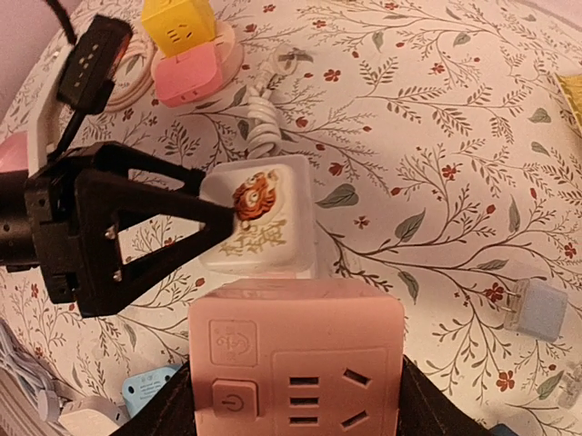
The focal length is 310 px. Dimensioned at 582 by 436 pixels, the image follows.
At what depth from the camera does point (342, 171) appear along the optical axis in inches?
9.93

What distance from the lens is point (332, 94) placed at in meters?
0.27

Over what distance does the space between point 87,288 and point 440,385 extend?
0.791 ft

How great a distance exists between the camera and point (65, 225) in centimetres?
11.0

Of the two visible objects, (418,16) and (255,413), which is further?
(418,16)

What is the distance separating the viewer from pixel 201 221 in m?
0.15

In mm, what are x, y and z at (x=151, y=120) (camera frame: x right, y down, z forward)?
(-155, -106, 307)

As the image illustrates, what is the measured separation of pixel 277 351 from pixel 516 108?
12.16 inches

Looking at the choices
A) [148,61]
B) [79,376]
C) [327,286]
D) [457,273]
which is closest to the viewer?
[327,286]

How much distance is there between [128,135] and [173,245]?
230 mm

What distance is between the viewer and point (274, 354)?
0.07 m

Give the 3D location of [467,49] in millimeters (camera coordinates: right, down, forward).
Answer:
(187, -178, 261)

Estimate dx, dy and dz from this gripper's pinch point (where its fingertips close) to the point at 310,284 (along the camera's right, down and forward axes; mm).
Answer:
(5, -28, 13)

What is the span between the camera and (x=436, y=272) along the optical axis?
0.719ft

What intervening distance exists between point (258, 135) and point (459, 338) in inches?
8.84

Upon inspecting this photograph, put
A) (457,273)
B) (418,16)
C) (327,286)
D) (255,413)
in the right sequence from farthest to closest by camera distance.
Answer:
(418,16) > (457,273) > (327,286) > (255,413)

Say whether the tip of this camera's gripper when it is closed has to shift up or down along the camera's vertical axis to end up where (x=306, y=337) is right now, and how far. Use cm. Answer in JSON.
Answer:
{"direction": "up", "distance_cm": 2.1}

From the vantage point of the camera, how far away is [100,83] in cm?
12.6

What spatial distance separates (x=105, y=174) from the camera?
0.381 ft

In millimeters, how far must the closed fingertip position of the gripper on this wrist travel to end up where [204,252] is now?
83

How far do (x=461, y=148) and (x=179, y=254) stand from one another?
0.24 m

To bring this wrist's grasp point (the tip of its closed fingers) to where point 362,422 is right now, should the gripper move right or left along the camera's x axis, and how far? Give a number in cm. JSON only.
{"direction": "right", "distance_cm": 1.8}

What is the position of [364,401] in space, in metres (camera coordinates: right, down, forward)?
(0.020, 0.051, 0.074)

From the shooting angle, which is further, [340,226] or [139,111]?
[139,111]

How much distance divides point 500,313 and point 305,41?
0.32 metres

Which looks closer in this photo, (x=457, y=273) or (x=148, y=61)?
(x=457, y=273)

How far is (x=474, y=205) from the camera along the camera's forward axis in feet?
0.74
